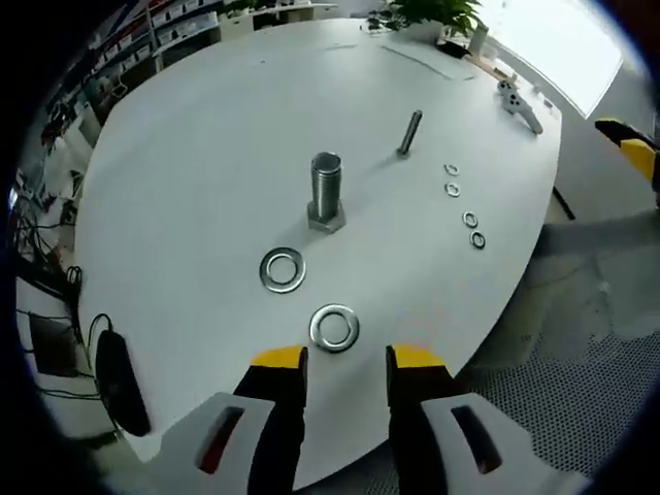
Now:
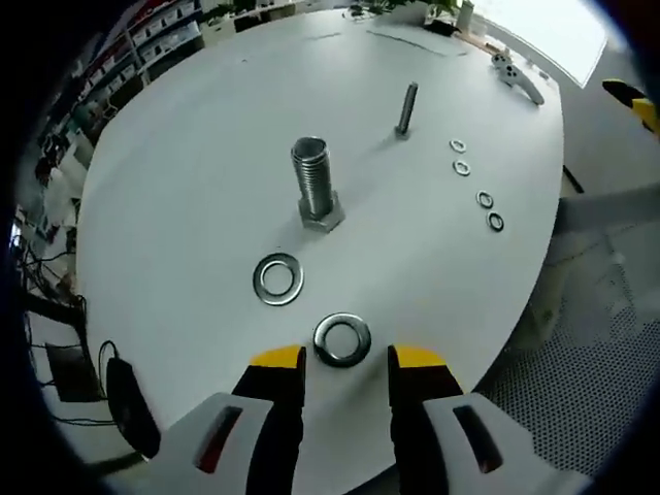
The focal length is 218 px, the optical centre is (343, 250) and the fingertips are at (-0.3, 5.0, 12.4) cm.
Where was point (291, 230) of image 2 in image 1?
[298, 229]
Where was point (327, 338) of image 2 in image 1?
[321, 326]
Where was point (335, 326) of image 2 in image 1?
[329, 315]
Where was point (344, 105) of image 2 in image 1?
[353, 121]
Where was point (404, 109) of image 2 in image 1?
[407, 133]
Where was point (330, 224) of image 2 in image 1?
[333, 227]
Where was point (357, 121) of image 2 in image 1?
[364, 137]
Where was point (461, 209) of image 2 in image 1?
[449, 228]
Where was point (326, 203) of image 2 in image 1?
[332, 209]
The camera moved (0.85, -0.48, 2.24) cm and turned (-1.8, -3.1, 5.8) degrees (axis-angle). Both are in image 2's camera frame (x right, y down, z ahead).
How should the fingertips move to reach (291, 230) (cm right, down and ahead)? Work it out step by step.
Same point in image 1: (298, 229)
Lens distortion: small
Corrected for the turn = (298, 229) rotated by (1.8, 3.1, -5.8) degrees = (308, 226)
Shift in x = 308 - 291 = 17 px
Pixels from centre = 308 - 343 = -35 px
Depth = (focal length * move right - pixels from centre * move ahead) / shift = (218 * 0.85 - (-35) * 2.24) / 17 = (185.3 - (-78.4)) / 17 = 263.7 / 17 = 15.5 cm
Right of the camera = (x - centre x) * depth / focal length = (291 - 343) * 15.5 / 218 = -3.7 cm
Down from the camera = (y - centre y) * depth / focal length = (230 - 250) * 15.5 / 218 = -1.4 cm
Offset = (right, down, depth) - fingertips = (-3.7, -1.4, 15.5) - (-0.3, 5.0, 12.4) = (-3.4, -6.4, 3.1) cm
Between the fingers? no
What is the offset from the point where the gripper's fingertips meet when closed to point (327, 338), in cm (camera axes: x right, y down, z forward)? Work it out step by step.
Same point in image 1: (321, 326)
Lens distortion: small
Corrected for the turn = (321, 326) rotated by (1.8, 3.1, -5.8) degrees = (340, 319)
Shift in y = 319 - 338 = -19 px
Pixels from centre = 319 - 250 = 69 px
Depth = (focal length * move down - pixels from centre * move ahead) / shift = (218 * (-0.48) - 69 * 2.24) / (-19) = (-104.64 - 154.56) / (-19) = -259.2 / (-19) = 13.6 cm
Right of the camera: about -1.1 cm
Down from the camera: about 5.9 cm
Offset = (right, down, depth) - fingertips = (-1.1, 5.9, 13.6) - (-0.3, 5.0, 12.4) = (-0.8, 0.9, 1.2) cm
Between the fingers? maybe
